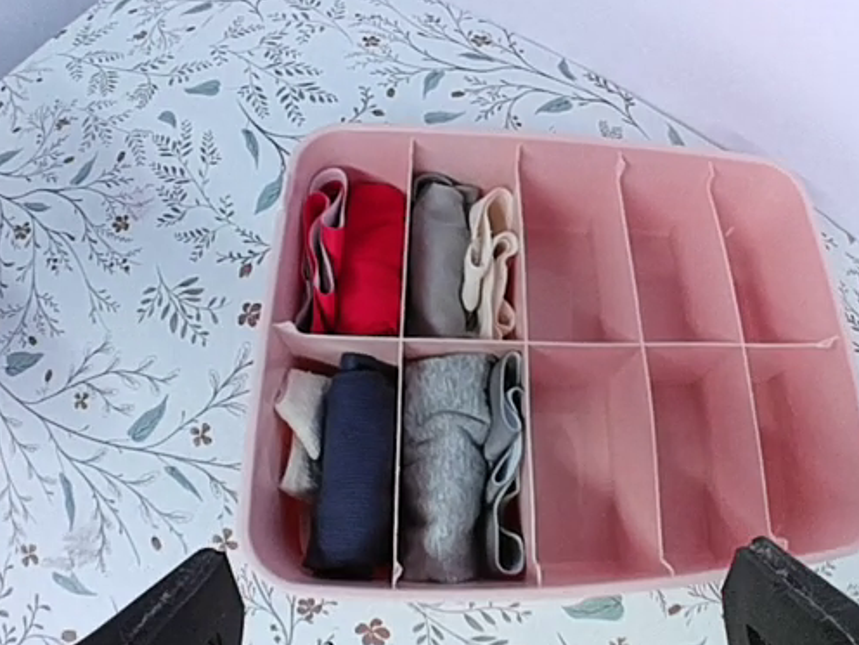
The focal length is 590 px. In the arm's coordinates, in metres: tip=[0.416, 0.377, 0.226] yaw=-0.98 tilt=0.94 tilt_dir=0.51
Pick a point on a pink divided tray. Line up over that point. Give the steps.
Pink divided tray: pixel (698, 423)
Going straight down, the gripper lands at: (443, 578)
Error right in the image: about 0.155 m
Error up in the image: about 0.082 m
Image right, in the arm's axes = (cos(yaw), sin(yaw)) = (cos(-0.98), sin(-0.98)) = (0.557, -0.830)
Image up, in the arm's axes = (-sin(yaw), cos(yaw)) = (0.830, 0.557)
Move = error right * image right + error up * image up = 0.155 * (0.557, -0.830) + 0.082 * (0.830, 0.557) = (0.154, -0.083) m
New position = tip + move = (0.416, 0.377) + (0.154, -0.083) = (0.570, 0.294) m
Length of the move = sqrt(0.154^2 + (-0.083)^2) = 0.175 m
Lined up before moving (within 0.02 m)? 0.175 >= 0.02, so no
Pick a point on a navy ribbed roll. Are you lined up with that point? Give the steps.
Navy ribbed roll: pixel (352, 519)
Going straight down, the gripper lands at: (443, 578)
Error right in the image: about -0.040 m
Error up in the image: about 0.026 m
Image right, in the arm's axes = (cos(yaw), sin(yaw)) = (cos(-0.98), sin(-0.98)) = (0.557, -0.830)
Image up, in the arm's axes = (-sin(yaw), cos(yaw)) = (0.830, 0.557)
Move = error right * image right + error up * image up = -0.040 * (0.557, -0.830) + 0.026 * (0.830, 0.557) = (-0.001, 0.048) m
New position = tip + move = (0.416, 0.377) + (-0.001, 0.048) = (0.415, 0.425) m
Length of the move = sqrt((-0.001)^2 + 0.048^2) = 0.048 m
Lined up (within 0.02 m)? 0.048 >= 0.02, so no
